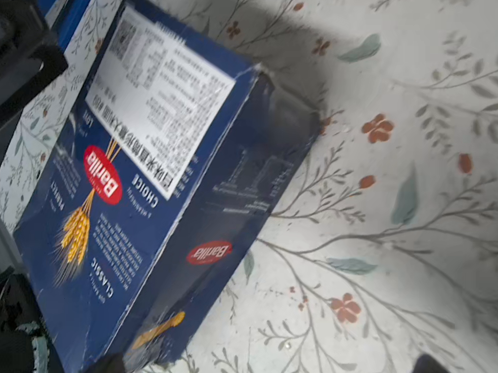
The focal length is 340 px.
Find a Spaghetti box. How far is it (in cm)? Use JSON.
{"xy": [185, 142], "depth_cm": 17.2}
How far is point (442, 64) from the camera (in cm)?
18.2
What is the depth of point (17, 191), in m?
0.43
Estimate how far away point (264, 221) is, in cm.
22.3
